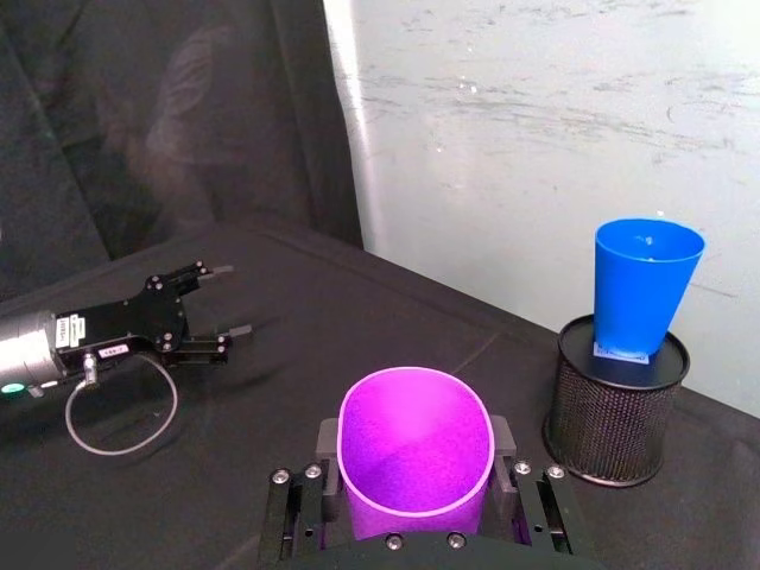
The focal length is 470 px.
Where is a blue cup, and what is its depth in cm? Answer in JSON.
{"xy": [653, 266], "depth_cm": 27.1}
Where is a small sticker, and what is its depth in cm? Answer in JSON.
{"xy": [626, 356], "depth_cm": 32.0}
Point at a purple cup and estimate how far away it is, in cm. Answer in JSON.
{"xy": [416, 432], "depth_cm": 17.1}
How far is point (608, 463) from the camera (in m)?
0.332
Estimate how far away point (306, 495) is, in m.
0.132
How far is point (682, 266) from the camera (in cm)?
27.0
